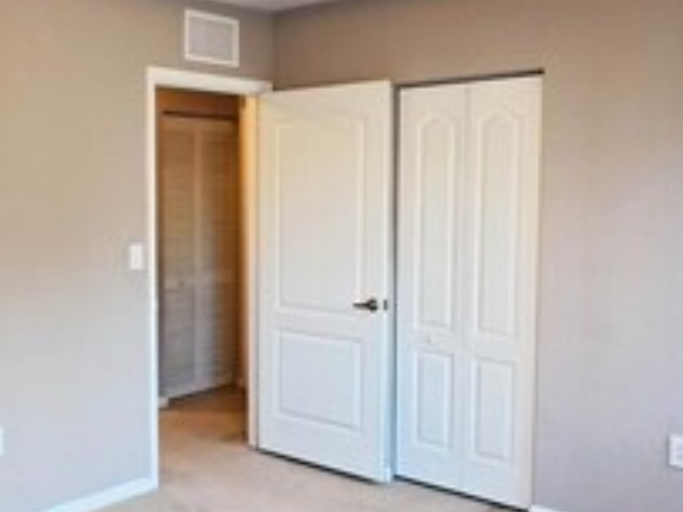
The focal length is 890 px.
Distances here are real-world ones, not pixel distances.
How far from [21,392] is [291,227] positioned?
1.69 metres

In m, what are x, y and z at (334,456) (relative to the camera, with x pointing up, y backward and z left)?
(-1.02, -4.58, 0.07)

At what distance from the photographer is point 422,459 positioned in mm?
4431

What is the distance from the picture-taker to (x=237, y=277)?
21.1ft

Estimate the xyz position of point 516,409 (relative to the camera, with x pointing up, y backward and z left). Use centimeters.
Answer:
(-68, -410, -74)

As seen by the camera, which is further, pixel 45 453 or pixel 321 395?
pixel 321 395

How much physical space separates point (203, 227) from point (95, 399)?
2.30m

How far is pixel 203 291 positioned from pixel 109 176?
7.62 ft

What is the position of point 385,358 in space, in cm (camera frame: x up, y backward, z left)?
(-50, -442, -18)

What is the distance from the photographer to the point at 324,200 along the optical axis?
14.9ft

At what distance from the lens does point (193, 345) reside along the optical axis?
20.0ft

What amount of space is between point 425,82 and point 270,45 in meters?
0.98

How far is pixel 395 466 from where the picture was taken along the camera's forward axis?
4511 mm

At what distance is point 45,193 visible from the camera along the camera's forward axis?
3.61 metres

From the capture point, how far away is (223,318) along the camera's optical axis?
249 inches

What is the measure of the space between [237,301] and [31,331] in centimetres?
288

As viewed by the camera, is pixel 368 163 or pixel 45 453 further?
pixel 368 163

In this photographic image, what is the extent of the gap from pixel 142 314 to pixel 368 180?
50.2 inches

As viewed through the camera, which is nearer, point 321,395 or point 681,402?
point 681,402

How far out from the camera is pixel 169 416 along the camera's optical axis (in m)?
5.53

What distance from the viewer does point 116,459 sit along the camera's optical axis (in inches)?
158
